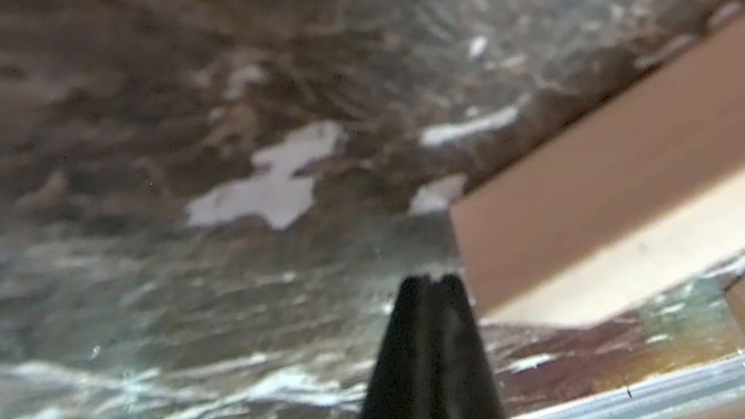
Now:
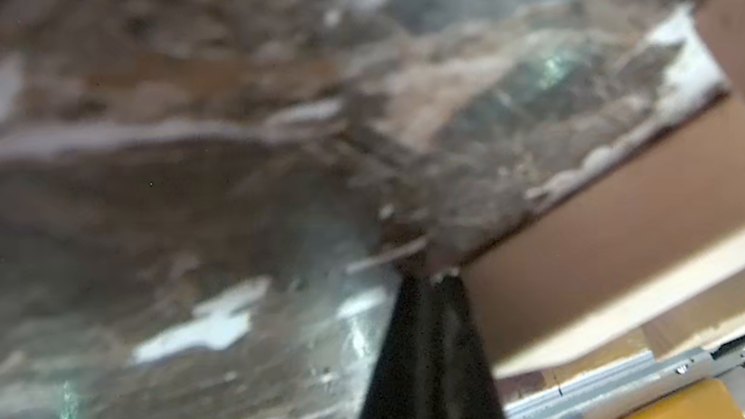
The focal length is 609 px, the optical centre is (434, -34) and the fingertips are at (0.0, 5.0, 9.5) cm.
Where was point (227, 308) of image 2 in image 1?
[290, 163]
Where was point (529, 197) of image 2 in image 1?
[639, 66]
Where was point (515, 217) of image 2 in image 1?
[615, 88]
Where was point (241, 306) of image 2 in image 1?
[305, 165]
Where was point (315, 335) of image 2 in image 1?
[381, 235]
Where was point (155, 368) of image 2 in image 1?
[209, 241]
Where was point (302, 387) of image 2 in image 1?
[362, 315]
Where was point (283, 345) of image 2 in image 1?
[347, 241]
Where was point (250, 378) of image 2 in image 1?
[310, 285]
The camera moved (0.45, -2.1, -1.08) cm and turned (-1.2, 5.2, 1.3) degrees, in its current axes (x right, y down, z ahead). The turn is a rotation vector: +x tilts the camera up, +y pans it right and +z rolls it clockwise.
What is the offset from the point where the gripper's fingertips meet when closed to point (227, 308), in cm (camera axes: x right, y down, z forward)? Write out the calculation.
Same point in image 1: (290, 163)
Lens distortion: small
Corrected for the turn = (290, 163) rotated by (1.2, -5.2, -1.3) degrees = (236, 158)
Shift in y = 158 - 308 = -150 px
Pixels from centre = 158 - (-34) = 192 px
Depth = (focal length * move down - pixels from centre * move ahead) / shift = (609 * (-2.1) - 192 * (-1.08)) / (-150) = (-1278.9 - (-207.36)) / (-150) = -1071.54 / (-150) = 7.1 cm
Right of the camera ≈ -2.4 cm
Down from the camera ≈ 3.7 cm
From the fingertips = (right, down, depth) - fingertips = (-2.4, 3.7, 7.1) - (0.0, 5.0, 9.5) = (-2.4, -1.3, -2.4) cm
Between the fingers? no
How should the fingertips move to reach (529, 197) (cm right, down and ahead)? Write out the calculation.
Same point in image 1: (639, 66)
Lens distortion: small
Corrected for the turn = (639, 66) rotated by (1.2, -5.2, -1.3) degrees = (581, 47)
Shift in y = 47 - 197 = -150 px
Pixels from centre = 47 - (-34) = 81 px
Depth = (focal length * move down - pixels from centre * move ahead) / shift = (609 * (-2.1) - 81 * (-1.08)) / (-150) = (-1278.9 - (-87.48)) / (-150) = -1191.42 / (-150) = 7.9 cm
Right of the camera ≈ 1.2 cm
Down from the camera ≈ 2.8 cm
From the fingertips = (right, down, depth) - fingertips = (1.2, 2.8, 7.9) - (0.0, 5.0, 9.5) = (1.2, -2.2, -1.6) cm
Between the fingers? no
